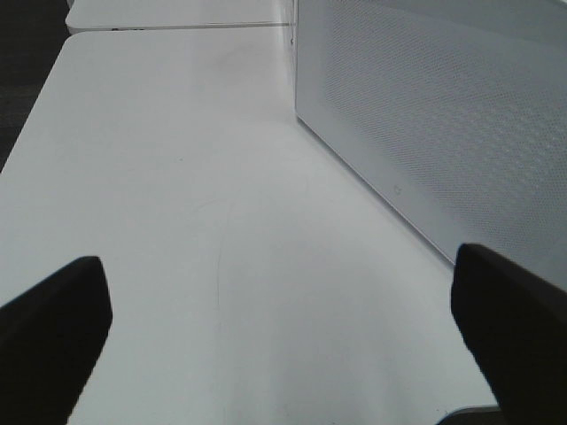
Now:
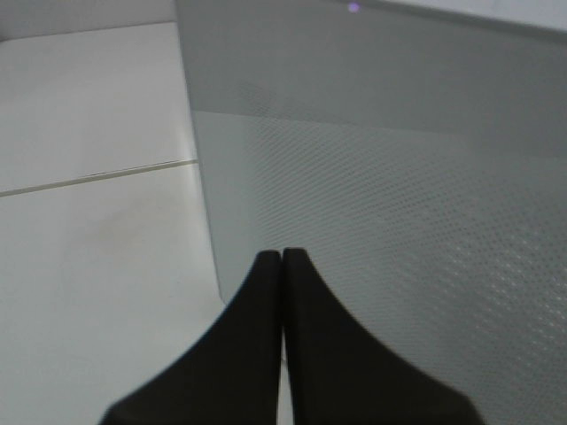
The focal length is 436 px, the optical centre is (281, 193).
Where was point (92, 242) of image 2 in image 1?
[212, 68]
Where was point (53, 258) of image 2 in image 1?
[188, 74]
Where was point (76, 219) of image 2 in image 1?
[201, 52]
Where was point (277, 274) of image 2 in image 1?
on the gripper
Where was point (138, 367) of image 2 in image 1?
[241, 137]
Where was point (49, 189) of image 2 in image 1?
[181, 30]
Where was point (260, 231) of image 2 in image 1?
[326, 55]
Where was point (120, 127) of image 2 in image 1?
out of view
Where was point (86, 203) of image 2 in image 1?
[206, 43]
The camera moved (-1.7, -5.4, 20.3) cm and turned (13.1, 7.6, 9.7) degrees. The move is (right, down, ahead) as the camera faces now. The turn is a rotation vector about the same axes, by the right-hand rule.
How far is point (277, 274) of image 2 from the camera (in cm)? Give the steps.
Match in image 1: it moves with the camera, so can't triangulate
Depth by eye ≈ 10.3 cm
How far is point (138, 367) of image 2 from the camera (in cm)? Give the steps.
Match in image 1: (241, 137)
Lens distortion: small
With the camera's turn undone = (241, 137) rotated by (-13.1, -7.6, -9.7) degrees = (181, 249)
Parallax in y = 249 - 367 = -118 px
Pixels from centre = 249 - 193 = 56 px
Depth = (focal length * move down - pixels from centre * move ahead) / parallax = (436 * (-5.4) - 56 * 20.3) / (-118) = (-2354.4 - 1136.8) / (-118) = -3491.2 / (-118) = 29.6 cm
